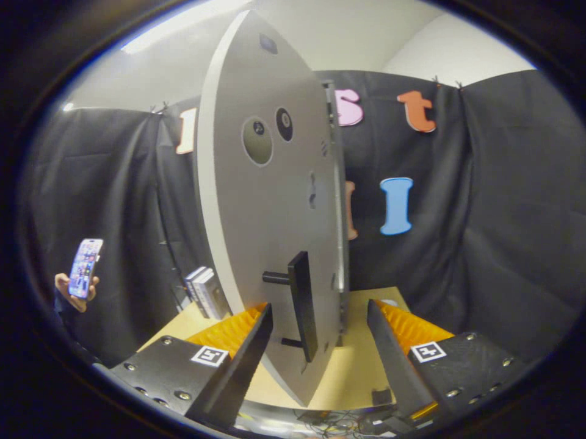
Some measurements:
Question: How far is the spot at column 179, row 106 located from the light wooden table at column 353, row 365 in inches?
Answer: Just about 63.2 inches.

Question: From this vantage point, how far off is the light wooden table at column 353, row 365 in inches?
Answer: I'd estimate 17.5 inches.

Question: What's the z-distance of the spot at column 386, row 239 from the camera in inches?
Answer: About 36.5 inches from the camera.

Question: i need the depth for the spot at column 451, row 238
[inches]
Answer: That's 32.0 inches.

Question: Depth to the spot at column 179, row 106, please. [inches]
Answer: 33.4 inches from the camera.

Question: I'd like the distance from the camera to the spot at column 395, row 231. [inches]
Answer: Maybe 35.9 inches.

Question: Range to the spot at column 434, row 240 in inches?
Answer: Approximately 33.4 inches.

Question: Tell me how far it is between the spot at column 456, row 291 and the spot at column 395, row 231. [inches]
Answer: Roughly 23.3 inches.

